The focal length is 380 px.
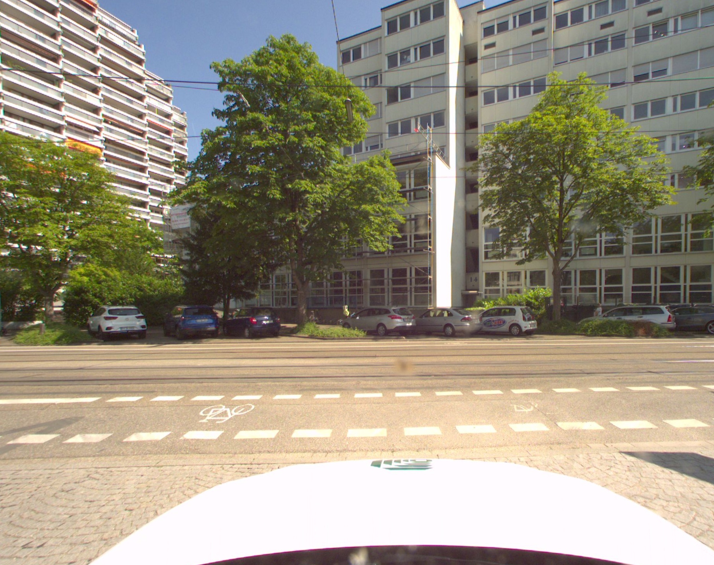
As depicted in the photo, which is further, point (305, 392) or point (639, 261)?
point (639, 261)

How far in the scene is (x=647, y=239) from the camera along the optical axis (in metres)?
30.0

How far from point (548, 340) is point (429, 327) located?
575 cm

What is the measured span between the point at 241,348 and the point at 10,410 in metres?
7.70

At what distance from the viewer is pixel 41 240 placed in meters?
18.9

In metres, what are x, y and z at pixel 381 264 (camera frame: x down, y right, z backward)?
(-1.31, 1.92, -28.23)

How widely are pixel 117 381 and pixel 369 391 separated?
5.43 meters

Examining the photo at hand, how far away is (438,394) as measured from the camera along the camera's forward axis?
625cm

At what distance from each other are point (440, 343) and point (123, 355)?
36.1ft

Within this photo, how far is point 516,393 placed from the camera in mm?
6116

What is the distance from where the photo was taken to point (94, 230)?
66.0 feet

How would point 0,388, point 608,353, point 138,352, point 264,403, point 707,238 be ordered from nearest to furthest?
point 264,403, point 0,388, point 608,353, point 138,352, point 707,238

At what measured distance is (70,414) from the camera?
19.9 feet

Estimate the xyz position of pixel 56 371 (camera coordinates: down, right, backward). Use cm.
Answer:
(220, -729, -993)

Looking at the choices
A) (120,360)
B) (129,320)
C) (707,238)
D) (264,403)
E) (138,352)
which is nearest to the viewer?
(264,403)

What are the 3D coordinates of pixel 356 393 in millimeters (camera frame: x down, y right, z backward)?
(1974, 16, -6658)

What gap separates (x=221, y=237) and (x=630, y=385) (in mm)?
18086

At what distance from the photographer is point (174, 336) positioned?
2069 cm

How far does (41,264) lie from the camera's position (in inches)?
921

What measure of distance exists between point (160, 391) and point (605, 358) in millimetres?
10645

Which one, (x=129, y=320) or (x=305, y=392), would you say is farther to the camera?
(x=129, y=320)

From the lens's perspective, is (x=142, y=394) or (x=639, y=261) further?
(x=639, y=261)

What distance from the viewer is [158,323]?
24.9m
